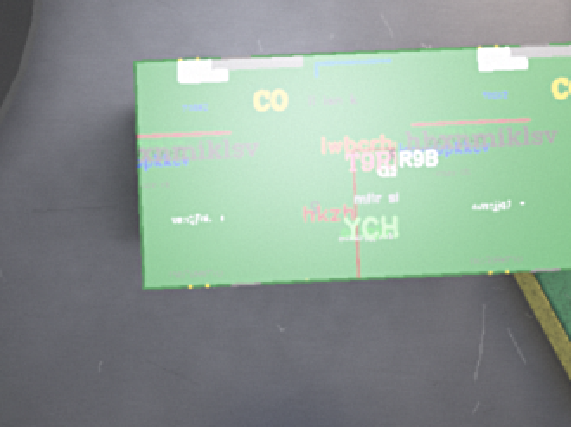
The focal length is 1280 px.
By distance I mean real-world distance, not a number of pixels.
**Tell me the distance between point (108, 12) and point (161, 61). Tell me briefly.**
Looks like 210mm.

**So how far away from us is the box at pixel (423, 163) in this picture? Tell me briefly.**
Approximately 350mm.

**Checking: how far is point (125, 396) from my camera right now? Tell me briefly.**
Somewhere near 548mm.

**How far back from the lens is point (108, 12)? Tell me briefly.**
Close to 542mm.

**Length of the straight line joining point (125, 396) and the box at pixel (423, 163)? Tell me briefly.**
That's roughly 242mm.

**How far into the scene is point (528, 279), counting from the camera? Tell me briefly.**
Maybe 542mm.

